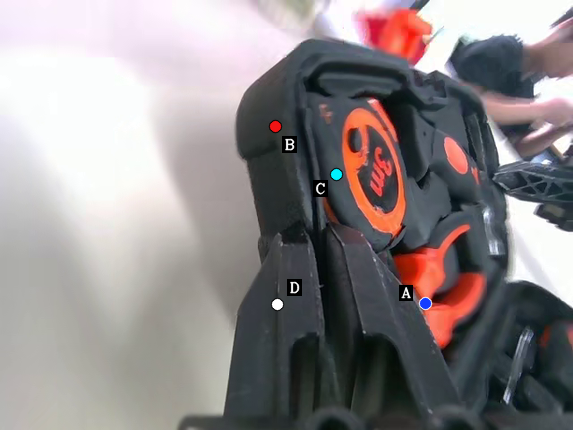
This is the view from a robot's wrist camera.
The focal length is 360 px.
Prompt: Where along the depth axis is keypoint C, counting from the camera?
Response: 10.4 centimetres

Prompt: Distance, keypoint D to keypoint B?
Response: 5.4 centimetres

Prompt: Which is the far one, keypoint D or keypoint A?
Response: keypoint A

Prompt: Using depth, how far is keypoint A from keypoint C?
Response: 6.7 centimetres

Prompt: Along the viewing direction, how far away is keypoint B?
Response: 9.9 centimetres

